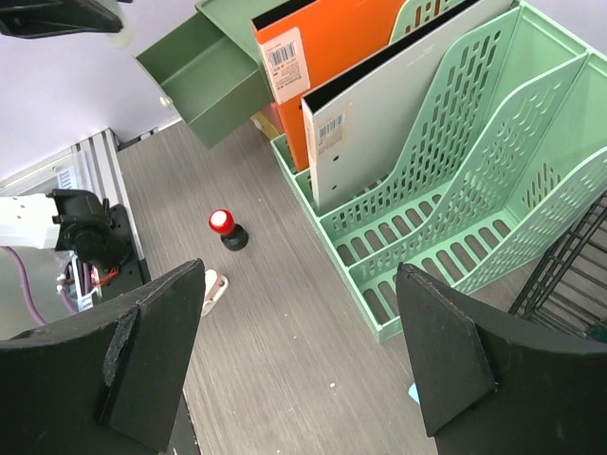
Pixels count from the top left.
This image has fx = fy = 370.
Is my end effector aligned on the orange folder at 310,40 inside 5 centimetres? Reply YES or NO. YES
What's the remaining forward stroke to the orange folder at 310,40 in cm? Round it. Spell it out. Twenty-nine centimetres
